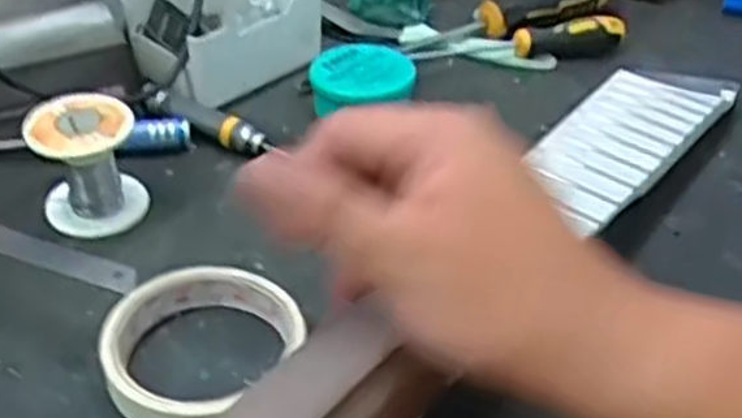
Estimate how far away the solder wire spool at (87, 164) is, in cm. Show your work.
Edges: (72, 93), (101, 238)
Physical size ~ 7.9 cm
Apparent size = sqrt((101 - 72)**2 + (238 - 93)**2) = 148 px
Focal length ~ 910 px
Depth = focal length * physical size / apparent size = 910 * 7.9 / 148 = 48.6 cm
